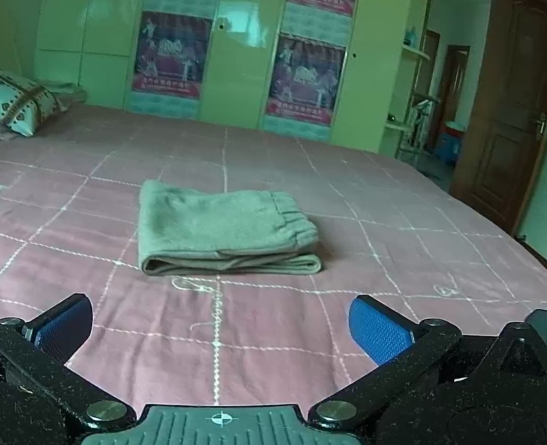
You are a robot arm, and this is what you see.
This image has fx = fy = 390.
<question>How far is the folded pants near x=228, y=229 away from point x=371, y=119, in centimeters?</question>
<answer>They're about 191.0cm apart.</answer>
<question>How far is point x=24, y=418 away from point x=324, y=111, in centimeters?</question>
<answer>They're about 228.8cm apart.</answer>
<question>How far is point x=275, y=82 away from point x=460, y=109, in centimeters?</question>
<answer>They're about 412.2cm apart.</answer>
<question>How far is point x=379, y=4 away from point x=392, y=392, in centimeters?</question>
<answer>They're about 238.3cm apart.</answer>
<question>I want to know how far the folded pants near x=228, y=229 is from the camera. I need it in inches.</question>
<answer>The folded pants near x=228, y=229 sits about 23.5in away.</answer>
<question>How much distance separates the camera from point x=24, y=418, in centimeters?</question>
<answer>That's 5.1cm.</answer>
